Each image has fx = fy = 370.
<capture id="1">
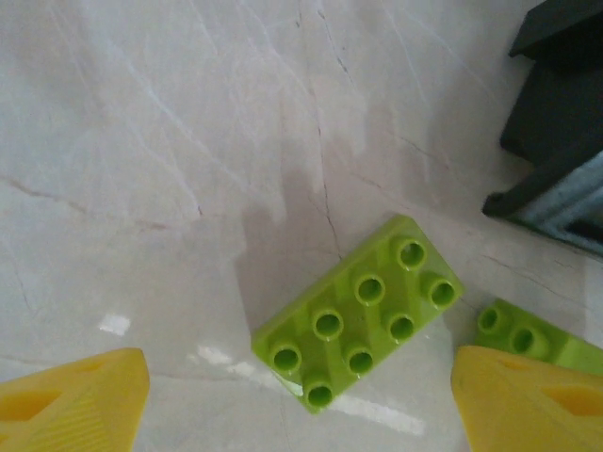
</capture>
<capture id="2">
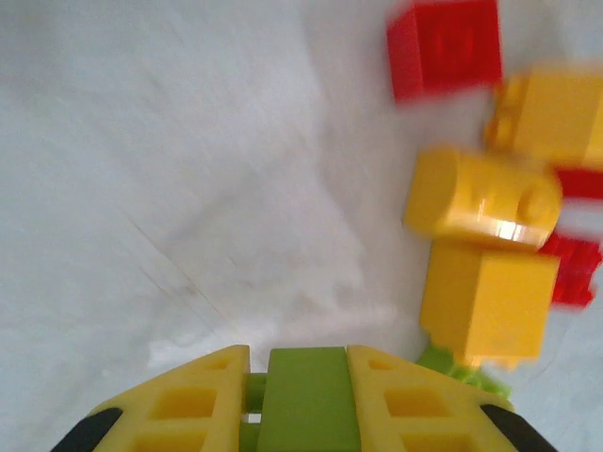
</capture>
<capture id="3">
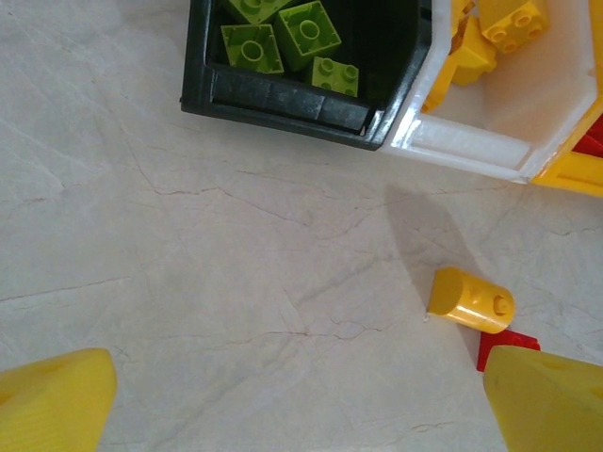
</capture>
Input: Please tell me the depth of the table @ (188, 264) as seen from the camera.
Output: 21.1 centimeters
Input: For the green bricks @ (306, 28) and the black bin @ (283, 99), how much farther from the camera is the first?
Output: 3.4 centimeters
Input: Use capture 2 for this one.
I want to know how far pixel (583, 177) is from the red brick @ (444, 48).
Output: 7.4 centimeters
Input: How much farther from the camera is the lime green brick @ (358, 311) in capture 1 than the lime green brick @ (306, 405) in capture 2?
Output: 4.9 centimeters
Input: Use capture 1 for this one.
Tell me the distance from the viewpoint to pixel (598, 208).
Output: 8.3 centimeters
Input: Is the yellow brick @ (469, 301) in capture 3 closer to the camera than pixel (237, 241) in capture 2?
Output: no
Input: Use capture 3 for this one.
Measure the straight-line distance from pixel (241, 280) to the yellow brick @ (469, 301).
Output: 14.2 centimeters
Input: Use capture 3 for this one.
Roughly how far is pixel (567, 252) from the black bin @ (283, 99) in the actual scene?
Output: 27.1 centimeters
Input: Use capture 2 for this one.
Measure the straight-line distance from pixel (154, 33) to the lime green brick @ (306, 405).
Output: 12.5 centimeters
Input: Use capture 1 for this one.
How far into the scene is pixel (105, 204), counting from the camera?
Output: 11.1 centimeters
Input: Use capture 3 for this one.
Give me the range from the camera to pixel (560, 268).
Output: 30.0 centimeters
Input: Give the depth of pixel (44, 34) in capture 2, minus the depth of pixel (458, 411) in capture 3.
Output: -13.1 centimeters
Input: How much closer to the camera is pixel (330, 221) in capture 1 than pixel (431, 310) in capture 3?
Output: 13.2 centimeters
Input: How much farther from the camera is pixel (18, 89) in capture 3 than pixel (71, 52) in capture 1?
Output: 9.4 centimeters
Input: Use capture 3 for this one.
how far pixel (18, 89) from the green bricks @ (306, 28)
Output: 17.0 centimeters
